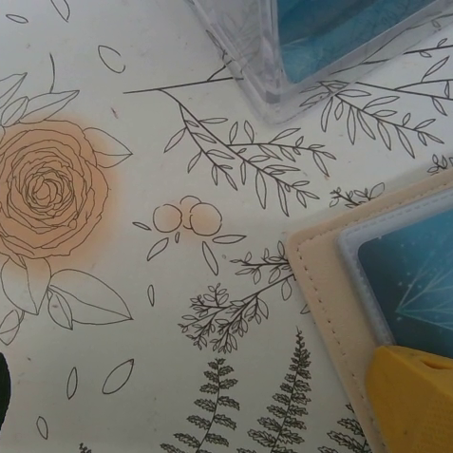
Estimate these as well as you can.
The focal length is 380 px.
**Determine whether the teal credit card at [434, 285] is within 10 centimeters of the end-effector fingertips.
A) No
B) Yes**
B

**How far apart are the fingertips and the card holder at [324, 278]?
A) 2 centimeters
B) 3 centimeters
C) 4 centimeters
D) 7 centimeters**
C

